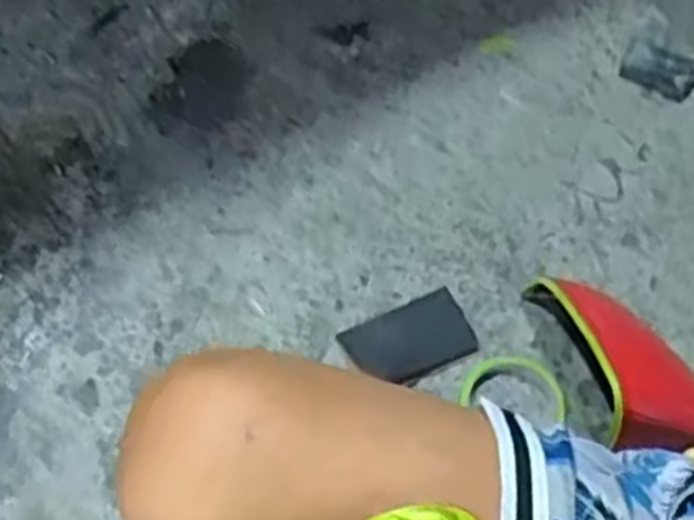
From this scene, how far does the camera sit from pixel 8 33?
102.8 cm

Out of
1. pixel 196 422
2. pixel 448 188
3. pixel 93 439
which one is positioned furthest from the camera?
pixel 448 188

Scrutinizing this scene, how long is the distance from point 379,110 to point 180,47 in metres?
0.227

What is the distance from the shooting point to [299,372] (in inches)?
17.49

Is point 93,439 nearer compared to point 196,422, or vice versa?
point 196,422

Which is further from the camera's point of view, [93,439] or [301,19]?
[301,19]

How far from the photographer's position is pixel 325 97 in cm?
101.2

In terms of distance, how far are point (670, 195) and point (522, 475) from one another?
0.607 m

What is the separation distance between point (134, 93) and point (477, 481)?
0.689 m

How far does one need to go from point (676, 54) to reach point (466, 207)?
28.5cm

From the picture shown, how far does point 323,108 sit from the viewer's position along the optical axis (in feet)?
3.298

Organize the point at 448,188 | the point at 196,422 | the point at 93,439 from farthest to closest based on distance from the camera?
the point at 448,188
the point at 93,439
the point at 196,422

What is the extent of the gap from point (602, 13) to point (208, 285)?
0.542 meters

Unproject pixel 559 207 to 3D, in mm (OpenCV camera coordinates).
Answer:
(210, -52, 963)

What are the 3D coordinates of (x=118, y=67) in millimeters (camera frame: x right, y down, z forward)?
(-244, -205, 1018)

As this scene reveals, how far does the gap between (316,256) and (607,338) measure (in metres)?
0.284

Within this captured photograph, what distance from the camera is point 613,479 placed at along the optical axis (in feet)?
1.512

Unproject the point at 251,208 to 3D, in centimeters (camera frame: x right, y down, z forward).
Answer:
(-9.4, -5.0, 94.6)

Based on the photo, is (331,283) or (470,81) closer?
(331,283)

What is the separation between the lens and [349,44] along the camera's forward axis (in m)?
1.070

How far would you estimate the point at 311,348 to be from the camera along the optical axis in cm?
89.1

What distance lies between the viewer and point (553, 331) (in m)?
0.903

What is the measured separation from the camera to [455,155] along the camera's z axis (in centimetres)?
98.5
